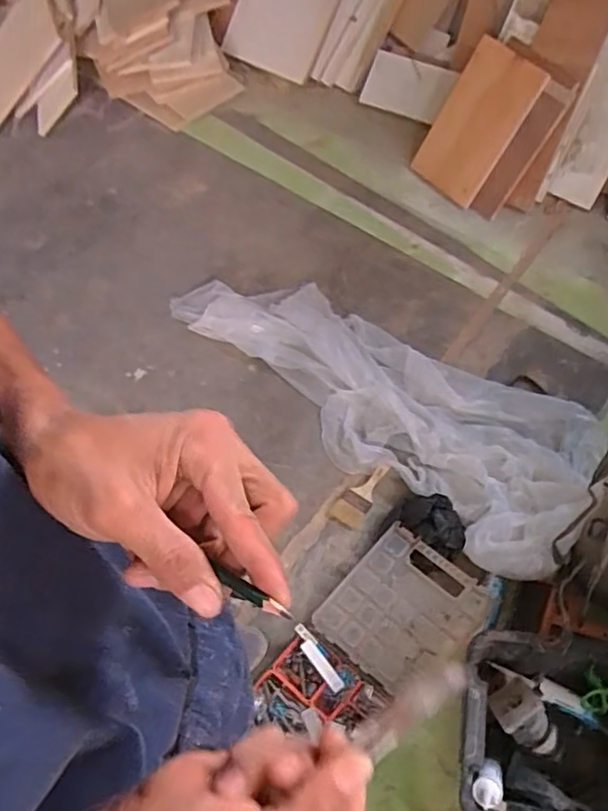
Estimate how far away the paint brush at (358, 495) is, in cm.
149.7
